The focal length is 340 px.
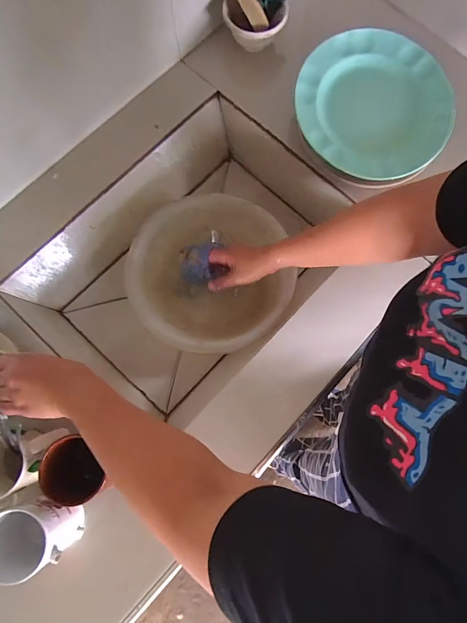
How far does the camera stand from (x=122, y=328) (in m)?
0.649

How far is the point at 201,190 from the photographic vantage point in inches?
27.79

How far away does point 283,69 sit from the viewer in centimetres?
74.3

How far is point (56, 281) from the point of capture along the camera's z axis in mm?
628

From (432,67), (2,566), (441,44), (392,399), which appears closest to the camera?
(392,399)

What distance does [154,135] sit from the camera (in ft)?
2.168

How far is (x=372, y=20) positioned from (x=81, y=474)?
982 millimetres

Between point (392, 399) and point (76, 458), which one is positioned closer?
point (392, 399)

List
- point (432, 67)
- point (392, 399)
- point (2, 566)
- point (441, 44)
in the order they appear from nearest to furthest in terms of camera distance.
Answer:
1. point (392, 399)
2. point (2, 566)
3. point (432, 67)
4. point (441, 44)

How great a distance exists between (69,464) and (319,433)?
3.476ft

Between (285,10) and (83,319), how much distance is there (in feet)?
2.124

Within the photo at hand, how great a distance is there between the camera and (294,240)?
0.519 meters

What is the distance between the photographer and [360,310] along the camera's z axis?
1.702ft

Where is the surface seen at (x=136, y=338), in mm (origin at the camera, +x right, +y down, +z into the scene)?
(-183, 55, 648)

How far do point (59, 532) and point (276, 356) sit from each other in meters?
0.381

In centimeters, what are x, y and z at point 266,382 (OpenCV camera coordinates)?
(5.3, 11.4, 52.0)

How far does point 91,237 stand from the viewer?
63.5 cm

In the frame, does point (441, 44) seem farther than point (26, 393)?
Yes

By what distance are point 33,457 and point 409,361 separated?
1.482 feet

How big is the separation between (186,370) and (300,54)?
2.283ft

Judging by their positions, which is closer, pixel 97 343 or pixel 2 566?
pixel 2 566

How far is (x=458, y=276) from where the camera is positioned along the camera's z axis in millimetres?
259

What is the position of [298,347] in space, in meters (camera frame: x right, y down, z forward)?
(0.106, 0.060, 0.537)
